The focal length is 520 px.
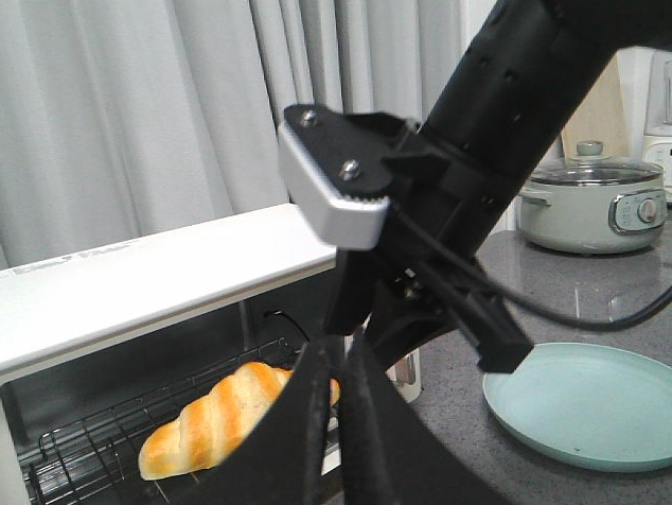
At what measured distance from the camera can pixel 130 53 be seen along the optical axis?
63.3 centimetres

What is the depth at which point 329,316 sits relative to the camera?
0.30m

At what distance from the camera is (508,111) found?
0.672 feet

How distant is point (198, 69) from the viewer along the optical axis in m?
0.71

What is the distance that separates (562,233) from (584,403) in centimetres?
45.2

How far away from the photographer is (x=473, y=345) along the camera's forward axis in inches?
8.62

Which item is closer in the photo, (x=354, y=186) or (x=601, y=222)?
(x=354, y=186)

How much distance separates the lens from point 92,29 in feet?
2.03

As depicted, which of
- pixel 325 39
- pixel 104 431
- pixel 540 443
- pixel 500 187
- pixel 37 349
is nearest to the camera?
pixel 500 187

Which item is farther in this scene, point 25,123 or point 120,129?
point 120,129

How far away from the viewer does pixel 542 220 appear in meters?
0.94

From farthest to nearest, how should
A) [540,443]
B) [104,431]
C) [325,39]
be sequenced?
[325,39] → [104,431] → [540,443]

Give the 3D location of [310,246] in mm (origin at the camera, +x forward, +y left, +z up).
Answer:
(434, 22, 5)

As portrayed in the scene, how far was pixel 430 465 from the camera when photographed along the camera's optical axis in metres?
0.07

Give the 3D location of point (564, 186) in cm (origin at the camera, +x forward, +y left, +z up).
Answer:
(88.7, -38.7, 11.3)

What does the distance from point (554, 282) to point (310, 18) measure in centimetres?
55.4

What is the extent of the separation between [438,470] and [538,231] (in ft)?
3.11

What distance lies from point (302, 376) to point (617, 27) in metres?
0.17

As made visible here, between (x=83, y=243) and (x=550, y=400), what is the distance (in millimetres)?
549

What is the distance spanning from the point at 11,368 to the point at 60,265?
16.9cm

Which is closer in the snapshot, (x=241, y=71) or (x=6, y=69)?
(x=6, y=69)

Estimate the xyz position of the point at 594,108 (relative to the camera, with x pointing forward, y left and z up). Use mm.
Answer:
(1180, -584, 325)

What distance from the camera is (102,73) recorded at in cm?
63.6
